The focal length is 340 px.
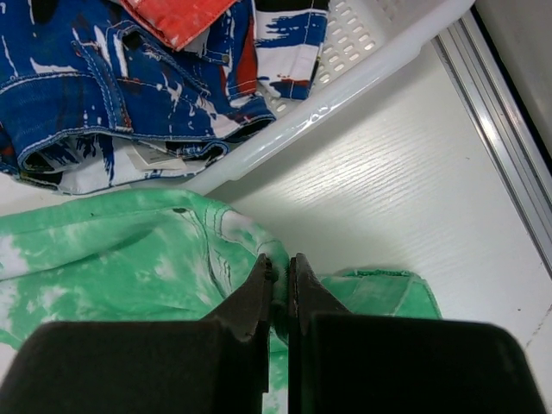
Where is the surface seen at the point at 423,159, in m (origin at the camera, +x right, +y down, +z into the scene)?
(0.125, -0.044, 0.296)

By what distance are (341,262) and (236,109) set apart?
0.166m

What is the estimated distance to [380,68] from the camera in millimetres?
203

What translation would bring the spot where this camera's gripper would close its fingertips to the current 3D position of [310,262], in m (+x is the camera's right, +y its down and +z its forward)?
(0.030, 0.026, 0.165)

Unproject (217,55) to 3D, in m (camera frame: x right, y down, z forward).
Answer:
(-0.055, -0.137, 0.300)

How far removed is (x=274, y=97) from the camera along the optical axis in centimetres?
31.2

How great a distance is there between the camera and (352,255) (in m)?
0.308

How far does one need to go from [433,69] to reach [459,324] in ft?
1.036

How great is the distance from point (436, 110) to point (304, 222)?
0.152 meters

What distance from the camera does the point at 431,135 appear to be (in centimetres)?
29.5

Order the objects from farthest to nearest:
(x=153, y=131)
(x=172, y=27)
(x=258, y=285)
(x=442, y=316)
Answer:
(x=442, y=316)
(x=172, y=27)
(x=153, y=131)
(x=258, y=285)

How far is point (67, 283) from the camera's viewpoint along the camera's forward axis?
0.312 metres

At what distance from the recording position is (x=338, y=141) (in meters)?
0.308

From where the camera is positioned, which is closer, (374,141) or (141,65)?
(141,65)

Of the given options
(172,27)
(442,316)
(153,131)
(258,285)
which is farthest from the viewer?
(442,316)

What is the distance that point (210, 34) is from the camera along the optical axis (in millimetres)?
291

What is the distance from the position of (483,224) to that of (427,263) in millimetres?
57

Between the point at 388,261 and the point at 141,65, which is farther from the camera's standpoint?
the point at 388,261

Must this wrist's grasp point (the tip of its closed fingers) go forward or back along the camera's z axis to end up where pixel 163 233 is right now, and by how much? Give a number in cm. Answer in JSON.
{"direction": "forward", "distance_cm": 9.3}

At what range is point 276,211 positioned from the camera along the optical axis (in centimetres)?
31.8

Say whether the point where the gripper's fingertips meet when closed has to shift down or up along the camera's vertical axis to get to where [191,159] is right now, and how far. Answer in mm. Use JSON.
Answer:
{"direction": "up", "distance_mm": 60}

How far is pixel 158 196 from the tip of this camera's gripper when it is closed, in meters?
0.102

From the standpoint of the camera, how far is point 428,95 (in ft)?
0.968

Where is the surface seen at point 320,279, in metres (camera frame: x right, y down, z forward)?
(0.037, 0.063, 0.308)

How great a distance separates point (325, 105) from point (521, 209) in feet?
0.698

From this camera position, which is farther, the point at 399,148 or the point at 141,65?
the point at 399,148

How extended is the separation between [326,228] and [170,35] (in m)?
0.201
